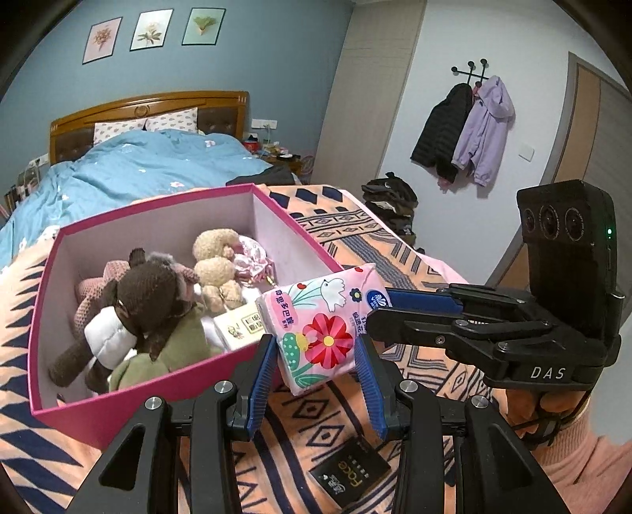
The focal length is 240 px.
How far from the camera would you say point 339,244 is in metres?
0.45

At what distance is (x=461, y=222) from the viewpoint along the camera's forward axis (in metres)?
1.33

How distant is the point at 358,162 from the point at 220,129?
46.89 inches

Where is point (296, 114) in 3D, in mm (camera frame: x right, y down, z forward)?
(-203, -1551, 1908)

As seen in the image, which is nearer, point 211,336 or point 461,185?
point 211,336

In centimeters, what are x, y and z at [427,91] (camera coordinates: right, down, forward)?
(75.9, -130.9, 118.9)

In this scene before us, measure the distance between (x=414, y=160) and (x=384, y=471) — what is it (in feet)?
5.75

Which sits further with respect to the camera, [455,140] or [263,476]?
[455,140]

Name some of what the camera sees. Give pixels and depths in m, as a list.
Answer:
- blue duvet (138, 170): 0.831 m
- brown plush (154, 293): 0.164 m
- small carton (241, 324): 0.245 m
- pink box (130, 399): 0.102 m
- cream plush (215, 265): 0.281 m
- pink flowered tissue pack (322, 324): 0.119 m

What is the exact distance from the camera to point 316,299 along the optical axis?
122 millimetres

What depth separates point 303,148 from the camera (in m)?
2.19

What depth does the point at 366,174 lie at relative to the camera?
6.105 feet

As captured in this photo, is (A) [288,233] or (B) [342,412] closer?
(B) [342,412]

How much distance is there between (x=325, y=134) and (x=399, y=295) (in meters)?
2.42

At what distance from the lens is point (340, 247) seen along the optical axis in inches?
17.45

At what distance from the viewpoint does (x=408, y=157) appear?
4.975 ft

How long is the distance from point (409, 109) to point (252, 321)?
6.042ft

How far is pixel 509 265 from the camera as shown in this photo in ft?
3.67
